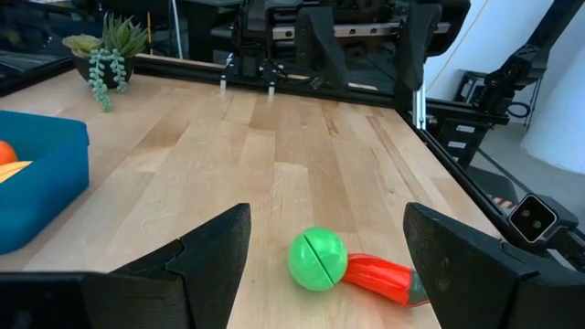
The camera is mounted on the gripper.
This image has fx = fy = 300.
Please state where the red toy pepper is relative to the camera as three numbers (x, y, z) in centimetres, using axes x right, y down, z forward.
(6.6, 8.7, 24.2)
